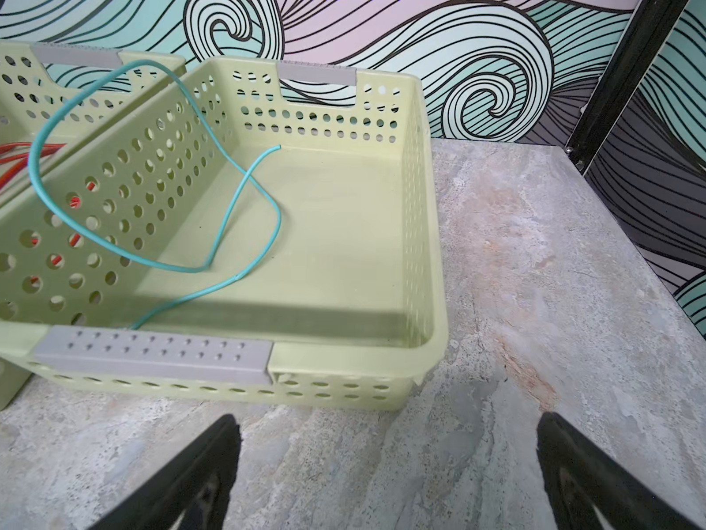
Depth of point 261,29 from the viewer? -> 368mm
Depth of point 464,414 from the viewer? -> 172mm
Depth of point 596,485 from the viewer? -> 64mm
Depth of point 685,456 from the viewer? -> 151mm
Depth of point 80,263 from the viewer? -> 189mm
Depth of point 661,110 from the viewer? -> 291mm
